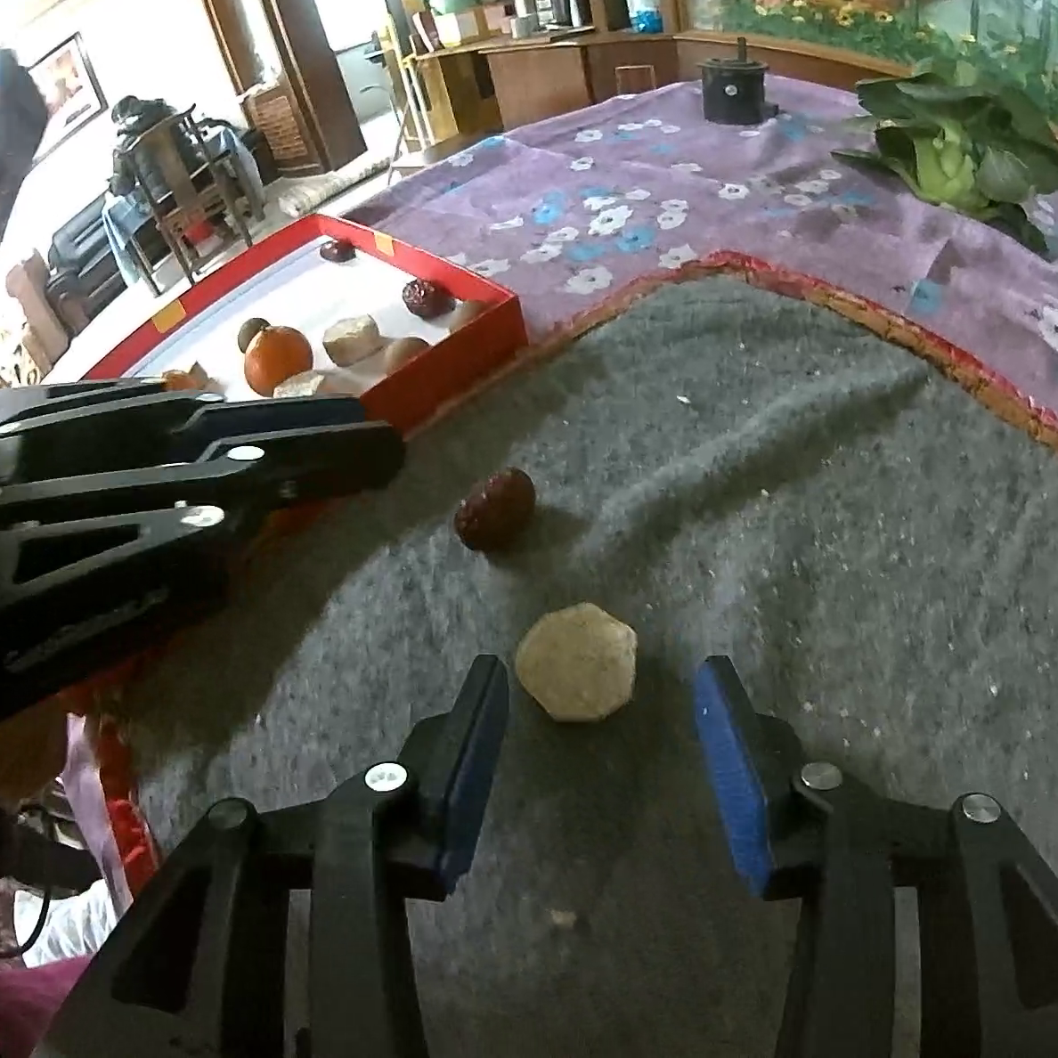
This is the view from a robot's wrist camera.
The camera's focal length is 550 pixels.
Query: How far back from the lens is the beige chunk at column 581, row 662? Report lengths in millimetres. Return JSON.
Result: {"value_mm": 133}
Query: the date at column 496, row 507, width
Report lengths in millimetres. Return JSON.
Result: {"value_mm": 20}
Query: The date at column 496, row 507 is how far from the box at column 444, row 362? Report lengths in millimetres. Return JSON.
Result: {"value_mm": 73}
